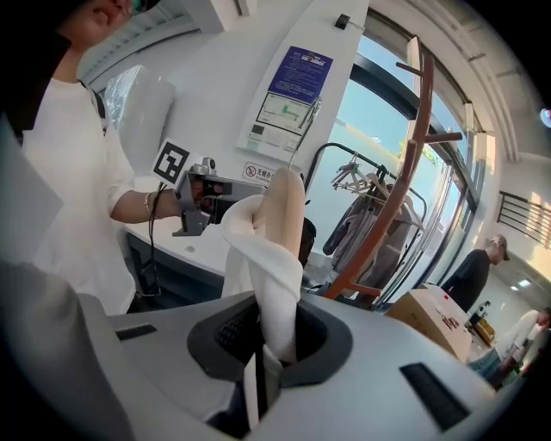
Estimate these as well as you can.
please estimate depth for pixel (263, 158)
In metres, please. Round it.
0.76 metres
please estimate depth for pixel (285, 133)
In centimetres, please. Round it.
67 centimetres
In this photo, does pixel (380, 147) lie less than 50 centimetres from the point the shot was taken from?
No
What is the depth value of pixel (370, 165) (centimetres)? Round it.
74 centimetres
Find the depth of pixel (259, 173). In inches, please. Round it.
31 inches
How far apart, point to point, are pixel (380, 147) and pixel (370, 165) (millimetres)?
561 millimetres
